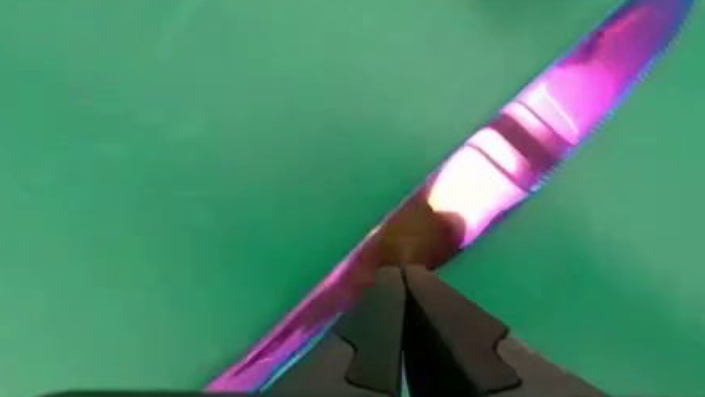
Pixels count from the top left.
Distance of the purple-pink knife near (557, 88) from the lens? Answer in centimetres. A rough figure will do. 13 centimetres
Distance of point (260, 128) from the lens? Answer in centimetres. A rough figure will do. 13 centimetres
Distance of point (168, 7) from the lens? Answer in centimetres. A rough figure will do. 13 centimetres
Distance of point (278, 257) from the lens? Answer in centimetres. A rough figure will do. 14 centimetres
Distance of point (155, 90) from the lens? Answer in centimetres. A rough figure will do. 13 centimetres
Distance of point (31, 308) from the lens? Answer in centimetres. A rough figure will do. 14 centimetres
